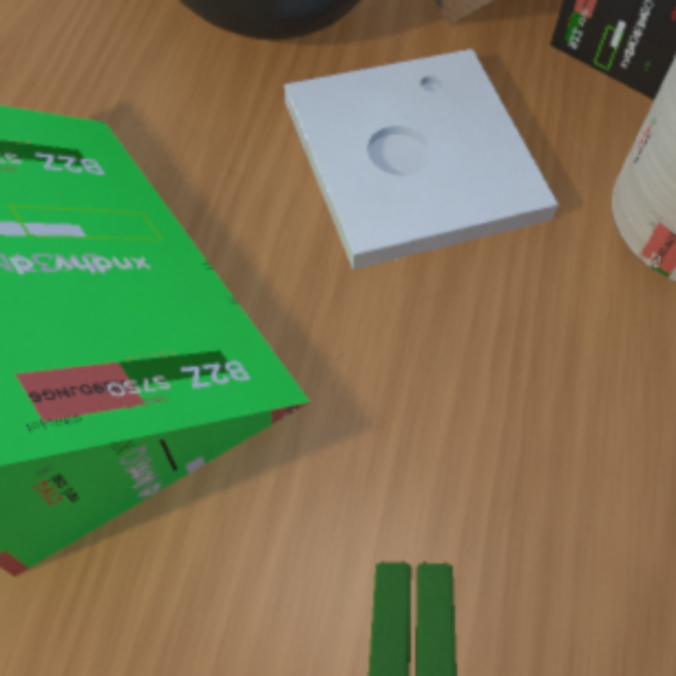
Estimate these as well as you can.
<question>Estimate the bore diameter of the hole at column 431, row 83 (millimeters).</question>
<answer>9</answer>
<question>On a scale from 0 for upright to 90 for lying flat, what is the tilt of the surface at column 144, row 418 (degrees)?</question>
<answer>53</answer>
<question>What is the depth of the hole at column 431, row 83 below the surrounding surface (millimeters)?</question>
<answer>4</answer>
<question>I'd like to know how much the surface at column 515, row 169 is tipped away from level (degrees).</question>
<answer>0</answer>
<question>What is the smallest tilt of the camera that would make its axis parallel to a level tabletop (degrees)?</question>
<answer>60</answer>
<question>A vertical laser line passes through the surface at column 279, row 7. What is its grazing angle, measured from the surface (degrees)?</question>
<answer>6</answer>
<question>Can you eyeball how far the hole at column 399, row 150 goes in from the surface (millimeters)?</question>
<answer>5</answer>
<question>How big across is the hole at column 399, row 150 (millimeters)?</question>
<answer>26</answer>
